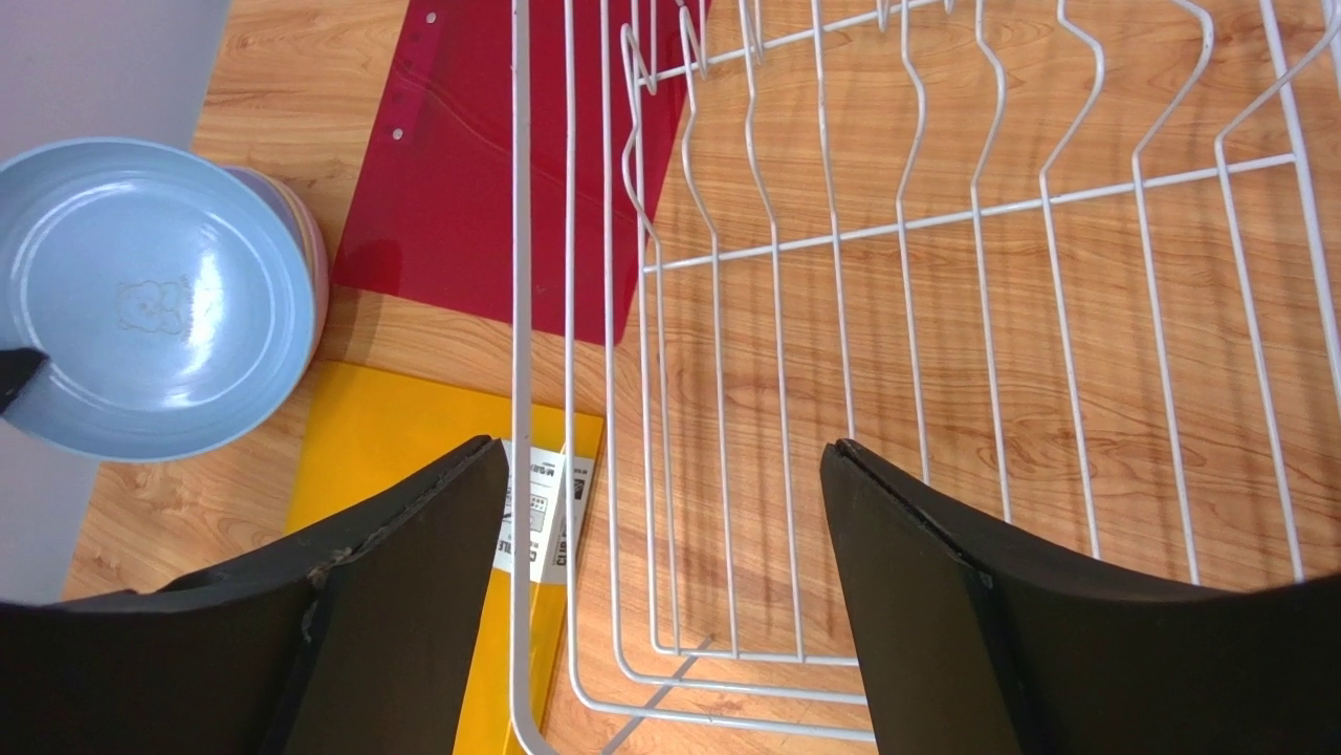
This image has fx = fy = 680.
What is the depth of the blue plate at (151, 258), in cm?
42.0
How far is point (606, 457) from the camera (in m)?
0.38
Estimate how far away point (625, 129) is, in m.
0.40
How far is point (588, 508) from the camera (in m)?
0.38
